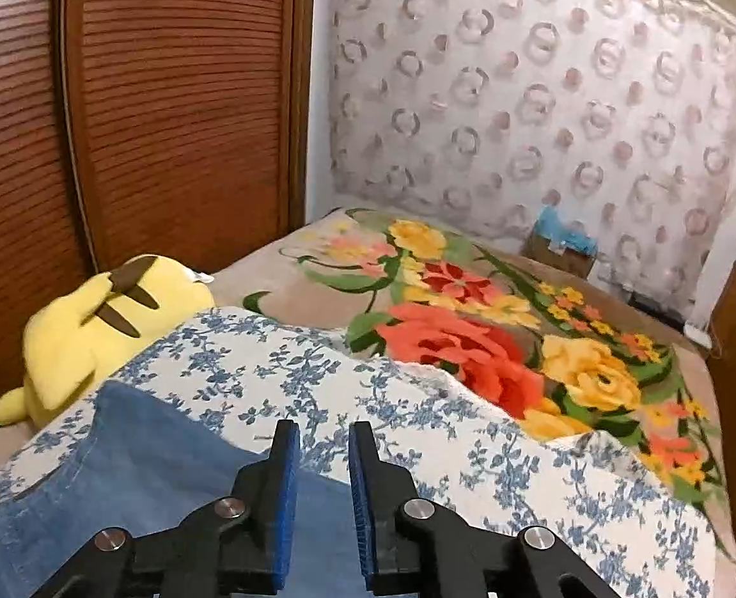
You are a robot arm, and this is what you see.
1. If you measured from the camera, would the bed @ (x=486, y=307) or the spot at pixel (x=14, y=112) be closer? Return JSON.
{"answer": "spot at pixel (x=14, y=112)"}
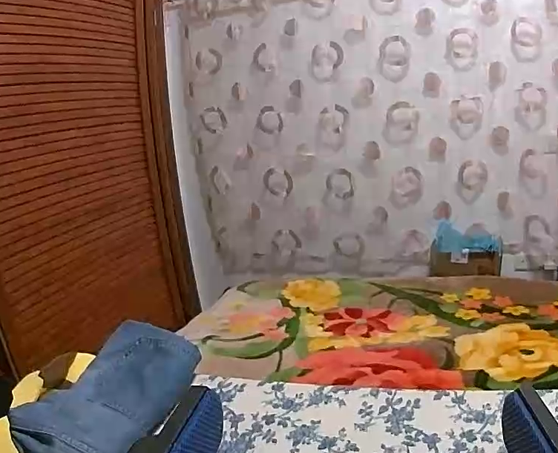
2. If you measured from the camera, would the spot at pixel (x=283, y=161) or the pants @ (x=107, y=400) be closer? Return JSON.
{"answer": "pants @ (x=107, y=400)"}
